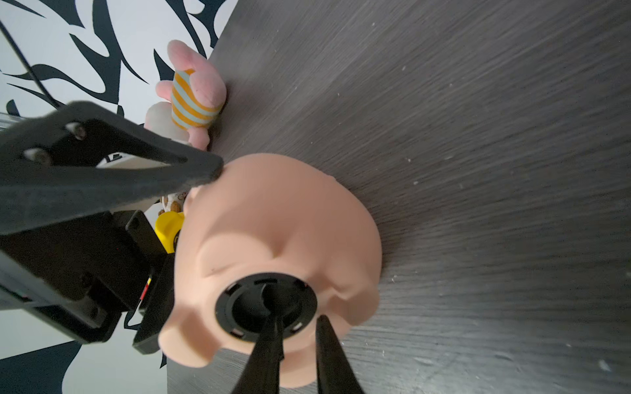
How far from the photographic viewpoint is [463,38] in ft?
0.405

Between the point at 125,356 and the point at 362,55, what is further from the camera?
the point at 125,356

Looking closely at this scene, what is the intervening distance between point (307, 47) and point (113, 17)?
389 mm

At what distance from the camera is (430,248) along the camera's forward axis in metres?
0.131

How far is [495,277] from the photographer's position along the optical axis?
10.9cm

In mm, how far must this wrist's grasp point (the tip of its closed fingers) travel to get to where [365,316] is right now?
33

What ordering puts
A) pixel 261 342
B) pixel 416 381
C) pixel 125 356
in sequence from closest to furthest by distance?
pixel 261 342, pixel 416 381, pixel 125 356

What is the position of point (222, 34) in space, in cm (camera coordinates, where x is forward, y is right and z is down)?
(38.5, -14.4, -26.7)

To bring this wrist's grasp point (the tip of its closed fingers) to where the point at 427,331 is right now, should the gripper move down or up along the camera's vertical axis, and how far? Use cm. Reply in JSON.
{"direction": "down", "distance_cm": 2.2}

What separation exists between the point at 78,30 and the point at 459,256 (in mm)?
619

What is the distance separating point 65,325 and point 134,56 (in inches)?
19.82

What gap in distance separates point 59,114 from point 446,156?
190 mm

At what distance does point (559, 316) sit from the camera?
9.3cm

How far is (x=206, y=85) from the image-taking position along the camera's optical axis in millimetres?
309

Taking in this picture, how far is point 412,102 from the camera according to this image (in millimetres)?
142

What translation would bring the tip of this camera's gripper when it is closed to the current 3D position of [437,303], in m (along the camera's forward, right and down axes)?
(0.032, 0.075, 0.005)

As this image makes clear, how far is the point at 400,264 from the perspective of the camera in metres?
0.143

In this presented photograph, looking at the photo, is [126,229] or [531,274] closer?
[531,274]

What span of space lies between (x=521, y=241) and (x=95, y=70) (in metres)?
0.684

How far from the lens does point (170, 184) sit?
9.1 centimetres

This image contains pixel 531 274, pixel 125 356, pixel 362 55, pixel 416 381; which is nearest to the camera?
pixel 531 274

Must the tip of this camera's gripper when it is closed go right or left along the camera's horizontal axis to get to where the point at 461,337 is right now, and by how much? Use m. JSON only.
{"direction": "right", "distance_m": 0.083}

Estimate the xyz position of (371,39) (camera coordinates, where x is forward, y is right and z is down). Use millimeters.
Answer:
(167, 50, -113)

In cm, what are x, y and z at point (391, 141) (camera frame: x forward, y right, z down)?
(15.1, 5.9, -3.7)

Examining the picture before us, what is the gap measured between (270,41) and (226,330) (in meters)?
0.291

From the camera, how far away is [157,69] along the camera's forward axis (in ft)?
1.545

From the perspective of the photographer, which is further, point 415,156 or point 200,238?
point 415,156
